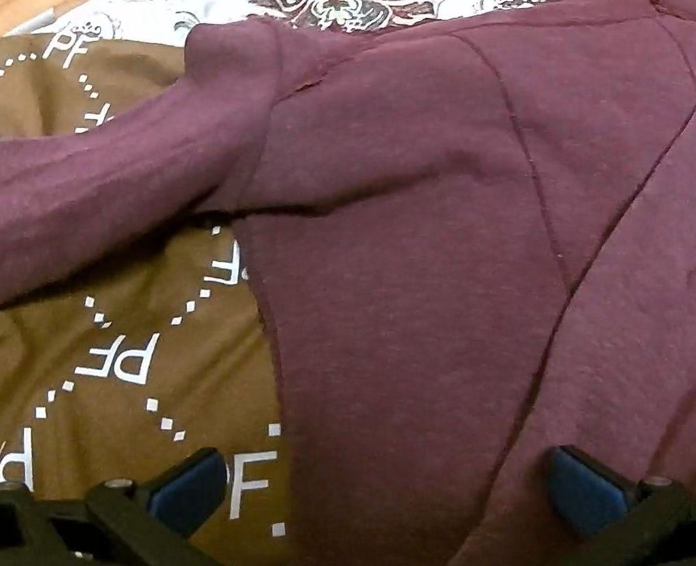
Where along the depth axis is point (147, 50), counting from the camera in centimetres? 29.2cm.
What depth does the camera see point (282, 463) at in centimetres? 16.5cm.
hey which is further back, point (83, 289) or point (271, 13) Point (271, 13).
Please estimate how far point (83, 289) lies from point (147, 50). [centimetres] 17.4cm.
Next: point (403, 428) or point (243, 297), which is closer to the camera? Point (403, 428).
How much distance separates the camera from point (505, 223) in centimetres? 20.3cm.
